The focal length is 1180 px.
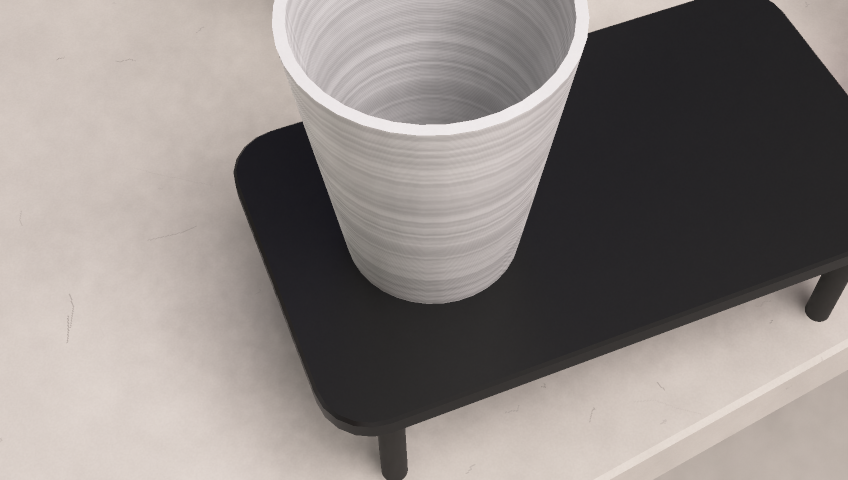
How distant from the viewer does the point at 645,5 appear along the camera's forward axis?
0.48 m

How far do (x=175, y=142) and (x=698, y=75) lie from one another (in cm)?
19.6

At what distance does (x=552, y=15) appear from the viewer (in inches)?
11.53

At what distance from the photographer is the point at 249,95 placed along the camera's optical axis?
46.1 cm

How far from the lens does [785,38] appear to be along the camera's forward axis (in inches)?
15.45

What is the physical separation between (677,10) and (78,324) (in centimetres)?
23.1

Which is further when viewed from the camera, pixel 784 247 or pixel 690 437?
pixel 690 437

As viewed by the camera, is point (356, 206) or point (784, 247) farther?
point (784, 247)

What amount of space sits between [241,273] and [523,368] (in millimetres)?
130

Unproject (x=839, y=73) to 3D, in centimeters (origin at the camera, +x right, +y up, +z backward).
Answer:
(16.4, 6.6, -46.3)

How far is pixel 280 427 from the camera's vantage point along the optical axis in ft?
1.25

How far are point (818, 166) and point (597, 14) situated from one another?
0.15m

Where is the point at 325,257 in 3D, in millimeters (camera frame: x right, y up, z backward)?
(-29, -5, -347)

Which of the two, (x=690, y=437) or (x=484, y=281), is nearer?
(x=484, y=281)

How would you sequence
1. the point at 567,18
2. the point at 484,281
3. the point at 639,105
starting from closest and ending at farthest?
1. the point at 567,18
2. the point at 484,281
3. the point at 639,105

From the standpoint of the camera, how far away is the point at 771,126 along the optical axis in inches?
14.64

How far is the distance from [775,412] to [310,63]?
841 millimetres

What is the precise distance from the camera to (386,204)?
0.29 metres

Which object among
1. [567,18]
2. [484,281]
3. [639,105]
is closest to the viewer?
[567,18]

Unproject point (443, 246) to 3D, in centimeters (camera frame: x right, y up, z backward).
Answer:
(0.5, -0.2, -30.5)

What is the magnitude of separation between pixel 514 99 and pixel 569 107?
56 millimetres

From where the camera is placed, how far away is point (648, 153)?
1.203 ft

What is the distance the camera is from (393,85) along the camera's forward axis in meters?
0.34
